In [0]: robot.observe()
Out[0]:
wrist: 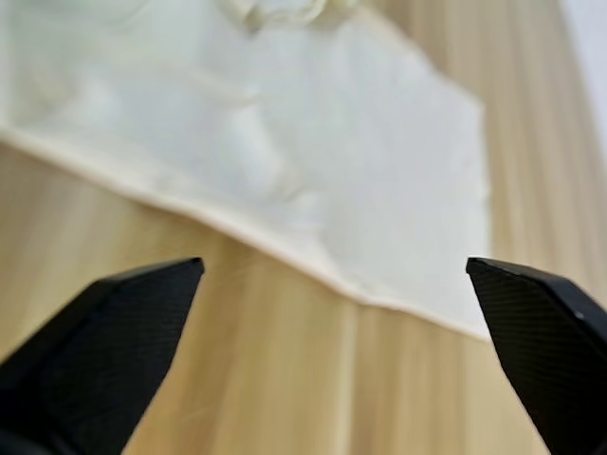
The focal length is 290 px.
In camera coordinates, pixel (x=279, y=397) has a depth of 0.189 metres.
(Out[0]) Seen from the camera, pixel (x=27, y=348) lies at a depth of 0.045 metres.
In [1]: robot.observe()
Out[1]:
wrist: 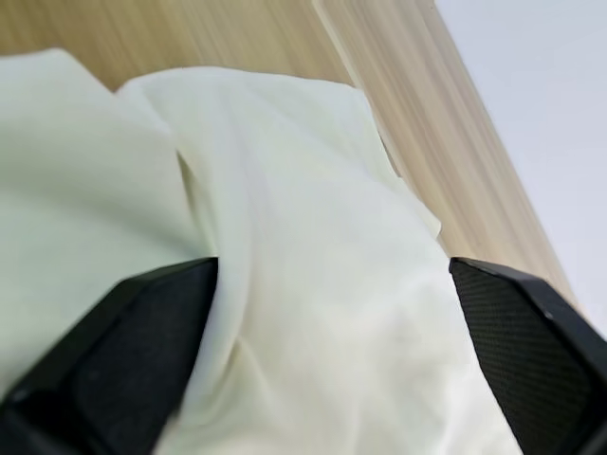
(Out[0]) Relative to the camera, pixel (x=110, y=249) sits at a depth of 0.153 metres.
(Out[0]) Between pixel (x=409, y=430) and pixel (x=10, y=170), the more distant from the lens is pixel (x=409, y=430).
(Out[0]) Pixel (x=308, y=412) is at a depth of 0.199 metres.
